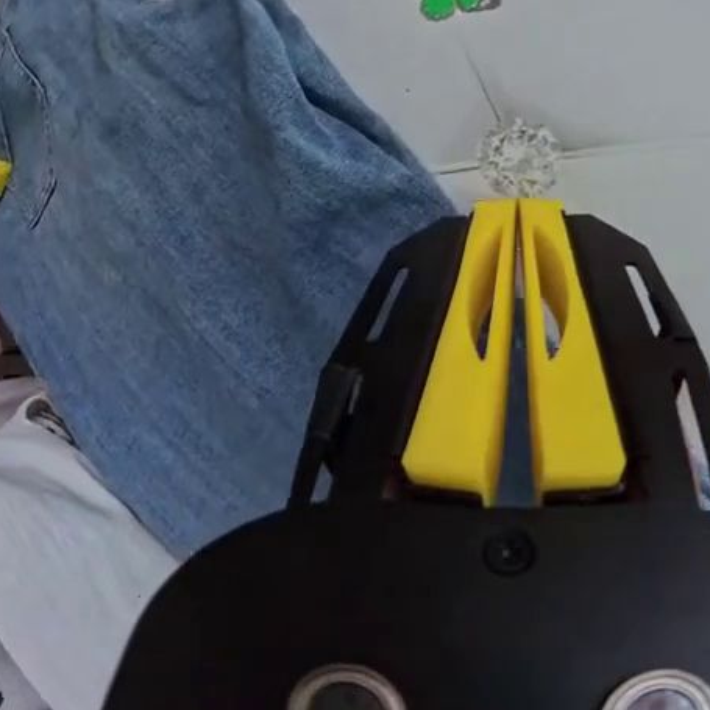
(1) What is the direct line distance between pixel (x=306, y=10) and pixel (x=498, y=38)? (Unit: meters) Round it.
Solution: ~0.12 meters.
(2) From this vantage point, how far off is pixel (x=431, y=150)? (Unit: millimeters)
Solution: ~194 millimeters.
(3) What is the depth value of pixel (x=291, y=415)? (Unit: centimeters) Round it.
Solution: ~27 centimeters.
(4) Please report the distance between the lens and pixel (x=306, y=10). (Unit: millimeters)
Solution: ~202 millimeters.
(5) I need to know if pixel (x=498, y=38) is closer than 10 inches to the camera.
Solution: Yes.
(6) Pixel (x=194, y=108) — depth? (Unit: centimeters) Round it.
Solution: ~22 centimeters.
